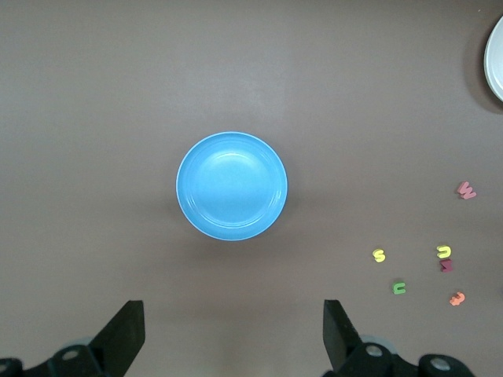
What horizontal-and-vertical displacement aligns the gripper with the blue plate at [231, 180]?
(A) 3.2 cm to the left, 4.8 cm down (B) 3.2 cm to the left, 4.8 cm up (C) 3.2 cm to the right, 4.8 cm down (D) 3.2 cm to the right, 4.8 cm up
-> B
Compute the depth of the blue plate at [231, 180] in camera coordinates.
(A) 26.2 cm (B) 56.3 cm (C) 260.6 cm (D) 121.2 cm
-> B
